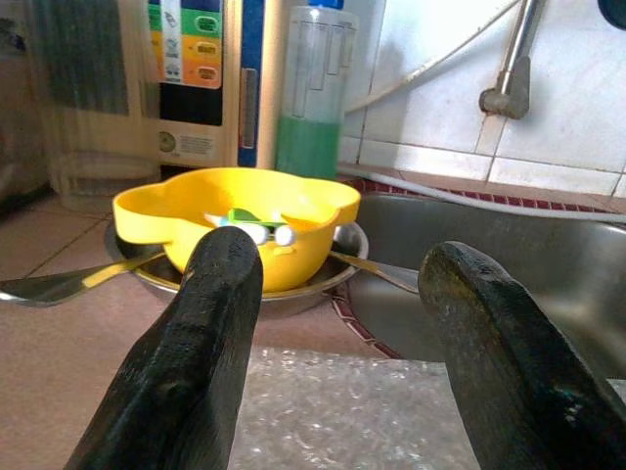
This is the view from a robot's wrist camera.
Question: Which is nearer to the camera, would you say: the surface at (482, 216) or the surface at (14, 39)?
Answer: the surface at (14, 39)

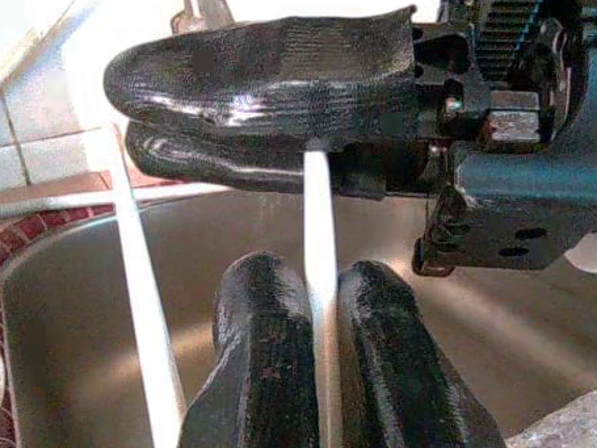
Question: Which is nearer to the camera, would you say: the surface at (383, 195) or the surface at (200, 209)?
Answer: the surface at (383, 195)

